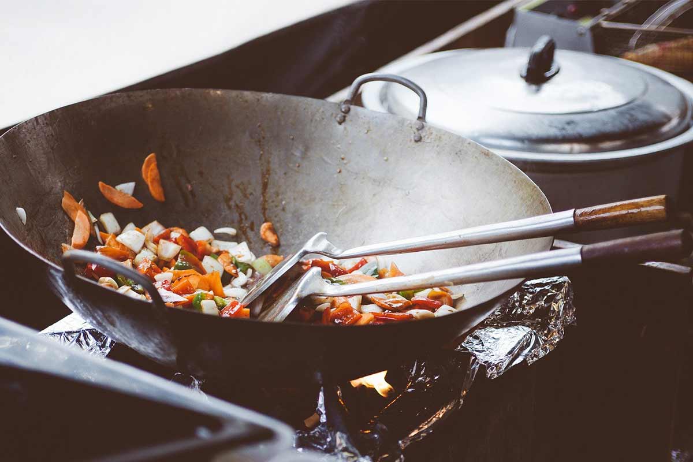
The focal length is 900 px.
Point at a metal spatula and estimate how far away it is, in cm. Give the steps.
Position in the image: (491, 268)
Edges: (259, 316), (692, 240)
Size in the image = √((692 - 259)² + (316 - 240)²) = 440 px
True size ≈ 34.5 cm
Depth = focal length × true size / size in the image = 900 × 34.5 / 440 = 70.6 cm
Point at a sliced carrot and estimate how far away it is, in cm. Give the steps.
Position in the image: (118, 197)
Edges: (98, 186), (141, 208)
Size in the image = √((141 - 98)² + (208 - 186)²) = 48 px
True size ≈ 5.1 cm
Depth = focal length × true size / size in the image = 900 × 5.1 / 48 = 95.6 cm
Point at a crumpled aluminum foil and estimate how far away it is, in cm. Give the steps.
Position in the image: (79, 335)
Edges: (51, 325), (112, 347)
Size in the image = √((112 - 51)² + (347 - 325)²) = 65 px
True size ≈ 6.4 cm
Depth = focal length × true size / size in the image = 900 × 6.4 / 65 = 88.6 cm
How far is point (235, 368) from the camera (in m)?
0.710
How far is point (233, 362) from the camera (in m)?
0.702
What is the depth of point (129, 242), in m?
0.930
